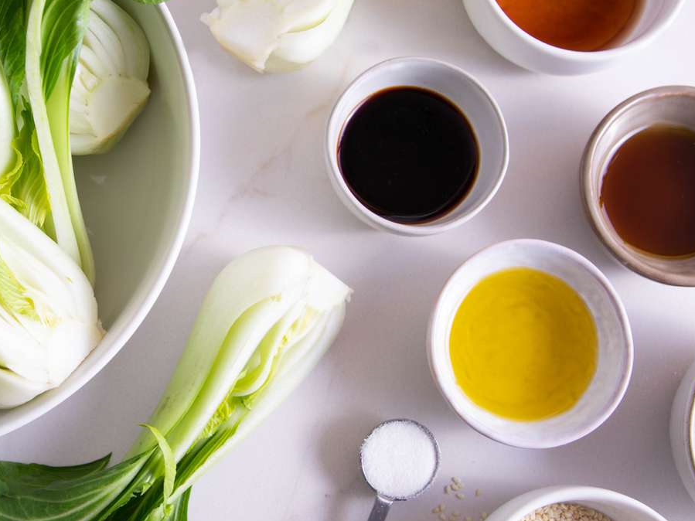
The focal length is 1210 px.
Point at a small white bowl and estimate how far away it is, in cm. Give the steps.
Position in the image: (605, 335)
Opposite edges: (478, 253), (594, 427)
Apparent span = √((594 − 478)² + (427 − 253)²) = 209 px
Real span ≈ 7.6 cm
Depth = focal length × real span / apparent span = 1210 × 7.6 / 209 = 44.0 cm
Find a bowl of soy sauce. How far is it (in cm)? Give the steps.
Position in the image: (416, 146)
Opposite edges: (325, 146), (506, 148)
Apparent span = √((506 − 325)² + (148 − 146)²) = 181 px
Real span ≈ 6.7 cm
Depth = focal length × real span / apparent span = 1210 × 6.7 / 181 = 44.8 cm
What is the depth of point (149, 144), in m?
0.42
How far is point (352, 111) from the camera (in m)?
0.45
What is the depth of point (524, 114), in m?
0.46
